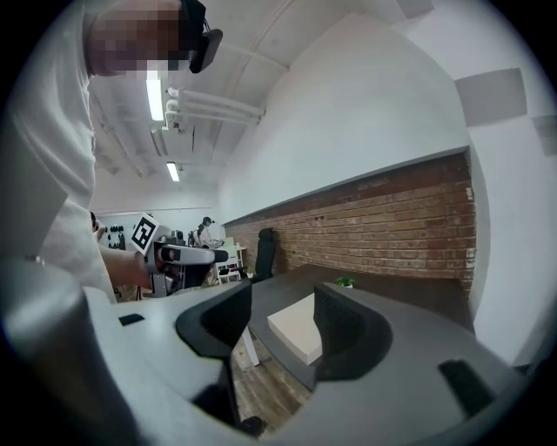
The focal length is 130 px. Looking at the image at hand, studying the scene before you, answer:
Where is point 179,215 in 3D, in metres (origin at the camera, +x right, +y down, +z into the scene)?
(-3.615, -0.100, 3.960)

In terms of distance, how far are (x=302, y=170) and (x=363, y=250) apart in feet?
2.693

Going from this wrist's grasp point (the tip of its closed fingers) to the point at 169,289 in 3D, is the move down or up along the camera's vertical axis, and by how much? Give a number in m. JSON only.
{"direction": "down", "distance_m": 0.094}

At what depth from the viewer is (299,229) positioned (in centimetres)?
140.1

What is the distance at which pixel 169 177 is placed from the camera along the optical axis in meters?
3.796

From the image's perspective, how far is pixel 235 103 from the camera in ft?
4.451

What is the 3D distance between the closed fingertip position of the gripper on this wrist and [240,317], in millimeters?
41

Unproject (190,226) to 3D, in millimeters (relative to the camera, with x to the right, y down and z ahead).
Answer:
(-3261, 272, 4113)

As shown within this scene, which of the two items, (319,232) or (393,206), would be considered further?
(319,232)

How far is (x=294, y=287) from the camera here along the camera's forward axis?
81.9cm

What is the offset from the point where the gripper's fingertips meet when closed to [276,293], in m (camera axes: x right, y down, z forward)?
(-0.027, 0.422, 0.659)

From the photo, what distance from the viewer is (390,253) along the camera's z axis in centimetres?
68.5

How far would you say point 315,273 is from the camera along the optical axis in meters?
0.986

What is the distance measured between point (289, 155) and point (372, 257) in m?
1.157

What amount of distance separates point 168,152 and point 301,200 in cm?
317.9

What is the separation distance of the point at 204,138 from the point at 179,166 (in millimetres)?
1418

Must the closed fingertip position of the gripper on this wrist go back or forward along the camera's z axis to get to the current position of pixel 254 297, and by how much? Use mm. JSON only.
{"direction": "forward", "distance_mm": 622}

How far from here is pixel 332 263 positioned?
1071mm

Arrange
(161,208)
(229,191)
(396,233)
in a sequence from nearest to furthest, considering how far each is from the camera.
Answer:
(396,233) < (229,191) < (161,208)

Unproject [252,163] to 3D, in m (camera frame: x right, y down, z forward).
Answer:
(-0.462, -0.882, 1.979)

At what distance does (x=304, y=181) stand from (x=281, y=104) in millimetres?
1077

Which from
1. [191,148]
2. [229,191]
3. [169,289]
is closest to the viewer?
[169,289]

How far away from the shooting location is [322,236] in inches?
45.34

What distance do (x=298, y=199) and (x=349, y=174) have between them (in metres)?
0.679

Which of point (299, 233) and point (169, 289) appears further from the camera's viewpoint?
point (299, 233)

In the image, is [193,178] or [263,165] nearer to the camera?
[263,165]

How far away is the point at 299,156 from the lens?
112.7 centimetres
